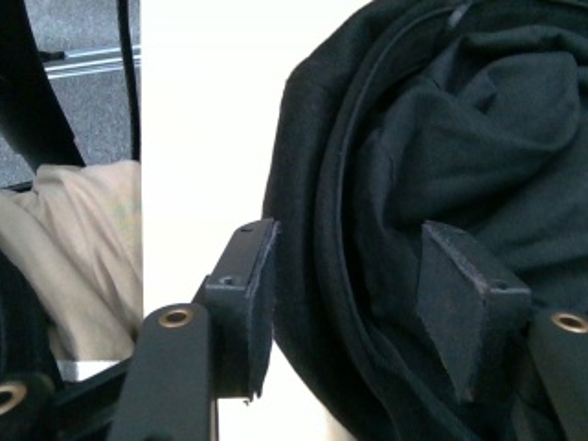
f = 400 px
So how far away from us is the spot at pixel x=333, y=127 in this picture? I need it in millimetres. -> The camera is 159 mm from the spot at pixel x=333, y=127.
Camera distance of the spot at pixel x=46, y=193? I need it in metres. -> Roughly 0.313 m from the viewpoint.
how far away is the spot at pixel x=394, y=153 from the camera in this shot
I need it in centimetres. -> About 16.0 cm from the camera.
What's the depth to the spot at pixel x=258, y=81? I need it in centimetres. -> Somewhere near 22.6 cm.
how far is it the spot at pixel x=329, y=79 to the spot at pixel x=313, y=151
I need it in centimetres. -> That's roughly 3.5 cm.
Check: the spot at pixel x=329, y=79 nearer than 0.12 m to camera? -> No.
